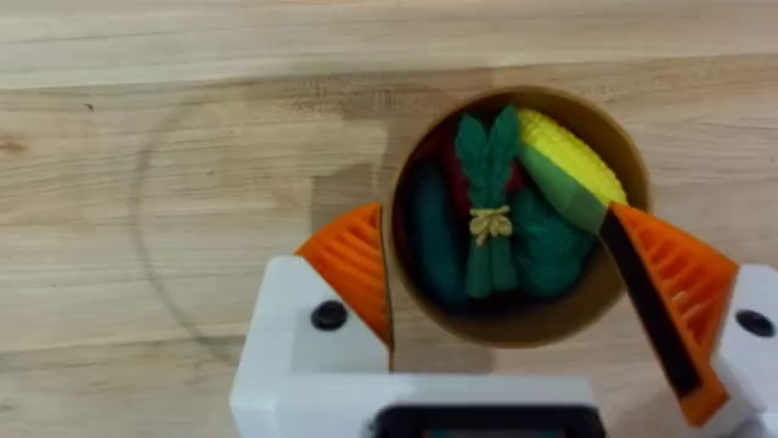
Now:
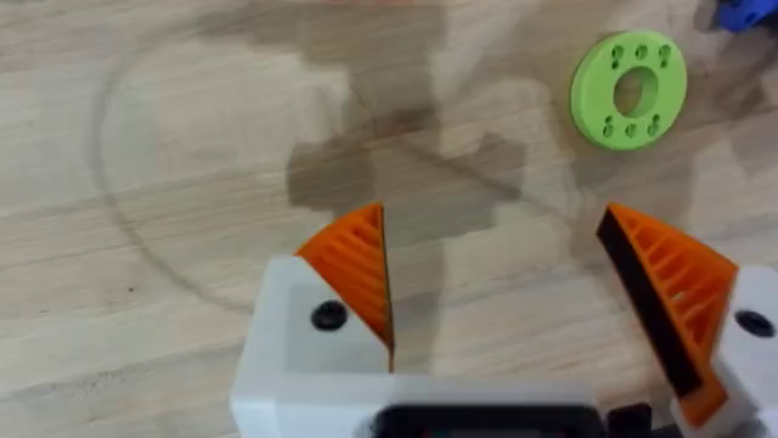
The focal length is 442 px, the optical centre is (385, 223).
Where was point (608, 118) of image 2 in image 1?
out of view
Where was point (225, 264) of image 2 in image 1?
out of view
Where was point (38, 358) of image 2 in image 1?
out of view
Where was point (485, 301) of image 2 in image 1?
out of view
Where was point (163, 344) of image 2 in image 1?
out of view
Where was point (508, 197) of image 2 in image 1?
out of view
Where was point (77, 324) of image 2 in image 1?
out of view
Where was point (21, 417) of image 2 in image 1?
out of view
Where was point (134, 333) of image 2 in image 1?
out of view
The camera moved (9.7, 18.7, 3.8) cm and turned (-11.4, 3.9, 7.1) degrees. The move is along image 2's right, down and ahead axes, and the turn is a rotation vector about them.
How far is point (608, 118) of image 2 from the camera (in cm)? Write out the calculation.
Match in image 1: out of view, so can't triangulate
Depth by eye ≈ 34.6 cm
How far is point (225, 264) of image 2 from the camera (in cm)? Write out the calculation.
Match in image 1: out of view, so can't triangulate
Depth by eye ≈ 35.1 cm
